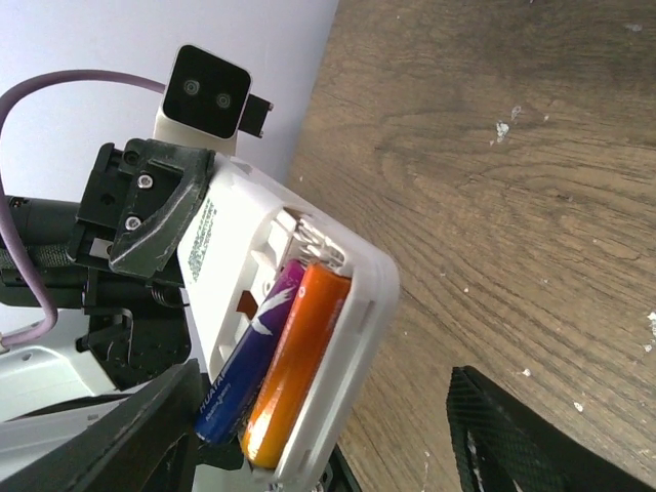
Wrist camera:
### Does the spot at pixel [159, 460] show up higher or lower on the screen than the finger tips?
Lower

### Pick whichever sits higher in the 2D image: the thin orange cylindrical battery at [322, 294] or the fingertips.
The thin orange cylindrical battery at [322, 294]

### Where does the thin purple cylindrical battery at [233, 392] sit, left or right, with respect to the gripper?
Left

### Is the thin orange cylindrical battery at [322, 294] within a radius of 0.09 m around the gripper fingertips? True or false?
True

